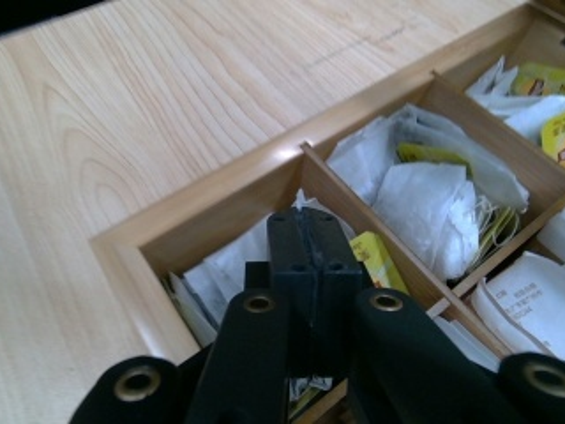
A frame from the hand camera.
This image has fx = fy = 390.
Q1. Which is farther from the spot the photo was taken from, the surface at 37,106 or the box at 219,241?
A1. surface at 37,106

